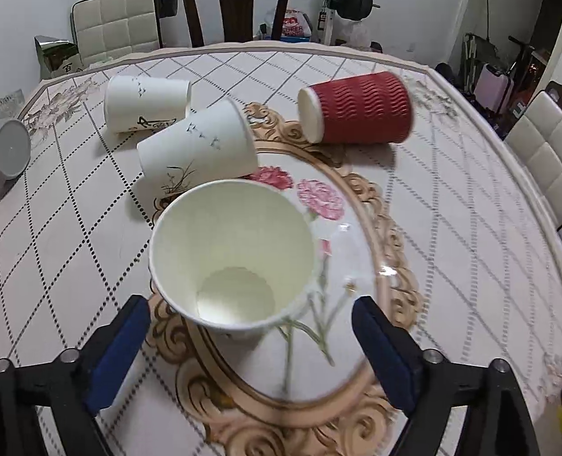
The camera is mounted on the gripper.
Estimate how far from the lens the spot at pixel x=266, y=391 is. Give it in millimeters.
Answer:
157 mm
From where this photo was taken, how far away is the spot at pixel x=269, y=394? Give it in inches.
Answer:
6.1 in
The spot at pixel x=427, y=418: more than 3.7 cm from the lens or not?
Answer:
yes
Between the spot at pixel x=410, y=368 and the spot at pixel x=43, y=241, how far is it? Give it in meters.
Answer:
0.289 m
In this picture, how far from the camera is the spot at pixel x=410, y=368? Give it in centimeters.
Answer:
6.8 cm
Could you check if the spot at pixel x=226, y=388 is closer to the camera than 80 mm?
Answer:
no
